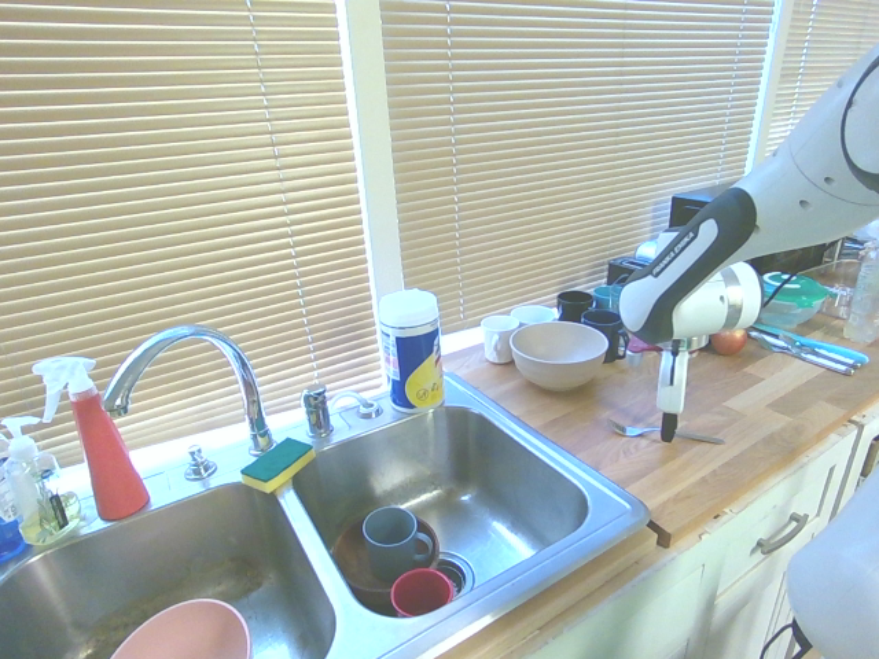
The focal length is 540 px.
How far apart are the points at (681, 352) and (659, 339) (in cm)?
13.9
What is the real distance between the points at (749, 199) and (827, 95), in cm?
10.3
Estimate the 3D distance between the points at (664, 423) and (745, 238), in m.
0.410
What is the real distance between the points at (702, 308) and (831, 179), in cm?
23.4
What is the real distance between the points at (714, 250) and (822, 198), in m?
0.101
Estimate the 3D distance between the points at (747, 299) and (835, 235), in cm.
17.2
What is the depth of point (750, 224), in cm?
51.7
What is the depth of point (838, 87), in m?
0.432
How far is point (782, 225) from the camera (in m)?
0.503
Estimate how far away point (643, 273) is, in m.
0.667
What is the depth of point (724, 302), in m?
0.664
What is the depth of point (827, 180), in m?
0.455
